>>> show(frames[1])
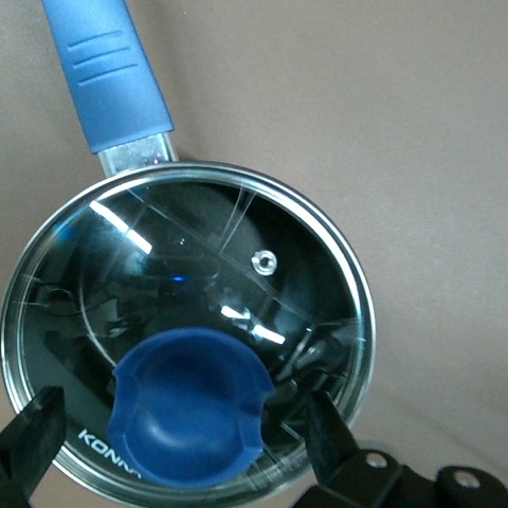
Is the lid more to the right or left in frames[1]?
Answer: Left
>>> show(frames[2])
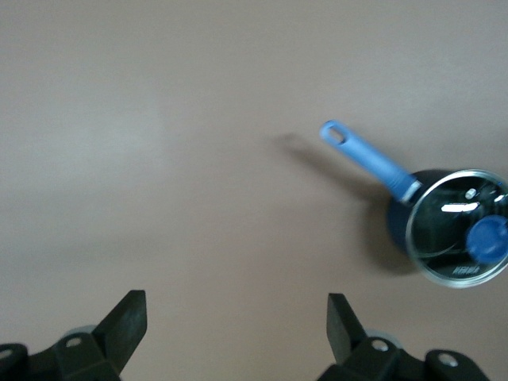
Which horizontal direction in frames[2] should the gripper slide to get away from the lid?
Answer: Left
